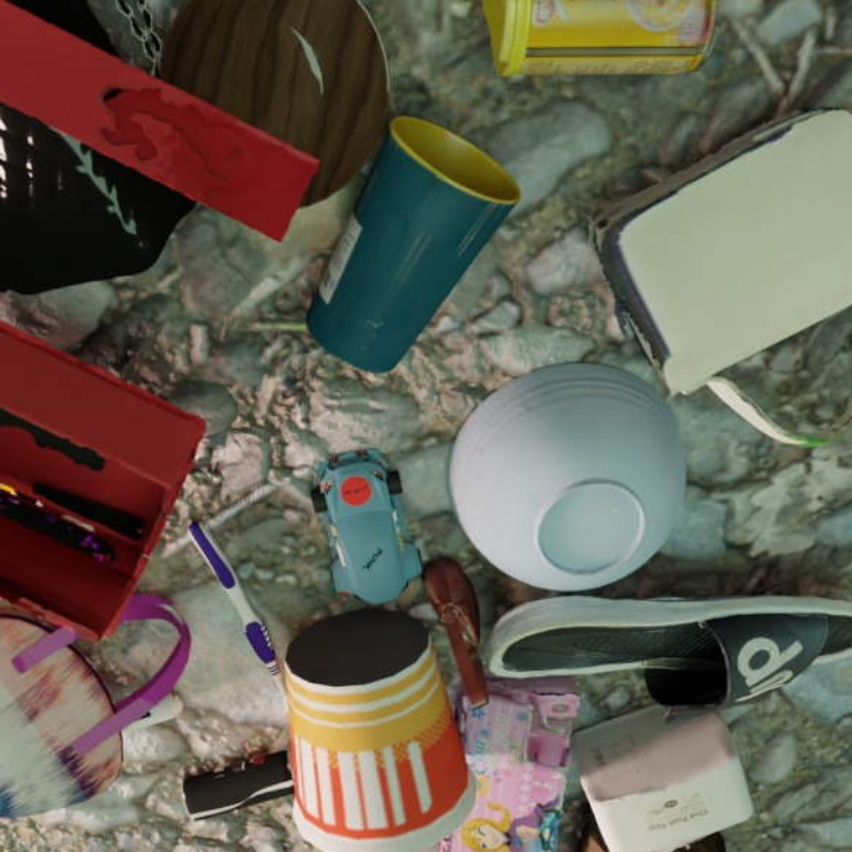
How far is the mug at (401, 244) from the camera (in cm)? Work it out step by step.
Opposite edges: (466, 139), (352, 366)
Actual size across the line of sight ≈ 13.7 cm
Size in pixels = sqrt((466 - 352)^2 + (366 - 139)^2) = 254 px
Focal length ≈ 1340 px
Depth = focal length * actual size / size in pixels = 1340 * 13.7 / 254 = 72.3 cm
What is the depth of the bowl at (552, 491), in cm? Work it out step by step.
Opposite edges: (447, 477), (686, 477)
Actual size across the line of sight ≈ 14.6 cm
Size in pixels = 686 - 447 = 239 px
Depth = focal length * actual size / size in pixels = 1340 * 14.6 / 239 = 81.9 cm
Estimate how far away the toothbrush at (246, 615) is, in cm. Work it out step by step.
Opposite edges: (192, 522), (284, 690)
Actual size across the line of sight ≈ 12.7 cm
Size in pixels = sqrt((284 - 192)^2 + (690 - 522)^2) = 192 px
Depth = focal length * actual size / size in pixels = 1340 * 12.7 / 192 = 88.6 cm
